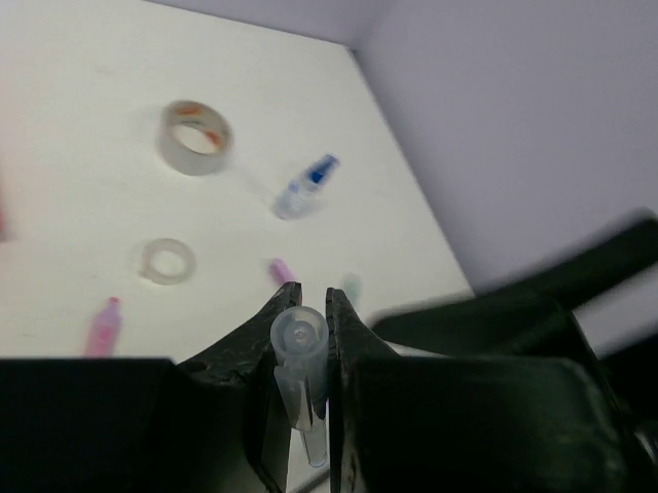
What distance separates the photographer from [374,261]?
25.41 inches

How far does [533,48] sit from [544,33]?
0.083ft

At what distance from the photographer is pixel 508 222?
73.6 cm

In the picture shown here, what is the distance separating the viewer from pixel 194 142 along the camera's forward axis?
1.773 ft

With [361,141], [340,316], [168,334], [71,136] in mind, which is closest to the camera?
[340,316]

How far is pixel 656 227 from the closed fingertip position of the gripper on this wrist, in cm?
13.6

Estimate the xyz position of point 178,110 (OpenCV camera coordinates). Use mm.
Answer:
(-192, -178, 511)

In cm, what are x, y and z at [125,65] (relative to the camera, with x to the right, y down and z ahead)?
(-26.9, -24.5, 53.0)

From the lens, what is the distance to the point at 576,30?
60.9 centimetres

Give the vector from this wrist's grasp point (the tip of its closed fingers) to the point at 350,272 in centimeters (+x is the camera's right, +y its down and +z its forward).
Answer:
(3.7, 1.7, 45.4)

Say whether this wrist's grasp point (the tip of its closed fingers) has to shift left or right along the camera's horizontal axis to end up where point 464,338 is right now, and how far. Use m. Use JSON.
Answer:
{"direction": "right", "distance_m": 0.068}

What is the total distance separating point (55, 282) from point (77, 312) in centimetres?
3.5

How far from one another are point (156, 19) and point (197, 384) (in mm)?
704

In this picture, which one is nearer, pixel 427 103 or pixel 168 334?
pixel 168 334

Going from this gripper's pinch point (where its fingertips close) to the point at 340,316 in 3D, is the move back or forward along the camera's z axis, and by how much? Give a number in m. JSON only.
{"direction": "back", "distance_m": 0.040}

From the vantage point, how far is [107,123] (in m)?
0.479

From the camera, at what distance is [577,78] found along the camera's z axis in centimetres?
61.9

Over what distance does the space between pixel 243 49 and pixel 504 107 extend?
463mm

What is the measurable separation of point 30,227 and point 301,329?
1.340ft

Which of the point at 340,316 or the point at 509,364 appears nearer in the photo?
the point at 509,364

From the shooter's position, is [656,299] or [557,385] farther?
[656,299]

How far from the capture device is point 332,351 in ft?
0.288

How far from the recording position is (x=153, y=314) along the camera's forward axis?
0.419 metres

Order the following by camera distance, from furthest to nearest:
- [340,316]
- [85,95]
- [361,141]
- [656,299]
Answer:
[361,141], [656,299], [85,95], [340,316]

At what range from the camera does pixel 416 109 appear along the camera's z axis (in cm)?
83.0

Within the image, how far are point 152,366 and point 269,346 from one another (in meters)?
0.053

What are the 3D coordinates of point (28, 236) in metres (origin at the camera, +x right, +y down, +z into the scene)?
(-0.288, -0.013, 0.382)
